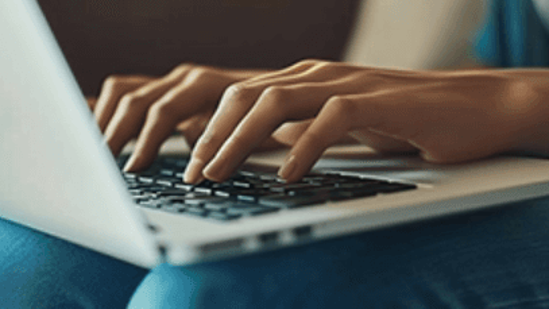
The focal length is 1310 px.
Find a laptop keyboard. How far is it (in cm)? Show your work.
Pixel: (244, 190)
Edges: (126, 185), (414, 188)
Apparent span = sqrt((414 - 126)^2 + (188 - 185)^2) = 288 px
True span ≈ 17.0 cm
Depth = focal length * true span / apparent span = 1310 * 17.0 / 288 = 77.3 cm
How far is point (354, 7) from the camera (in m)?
1.755
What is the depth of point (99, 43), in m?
1.620
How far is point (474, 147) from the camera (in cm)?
85.0
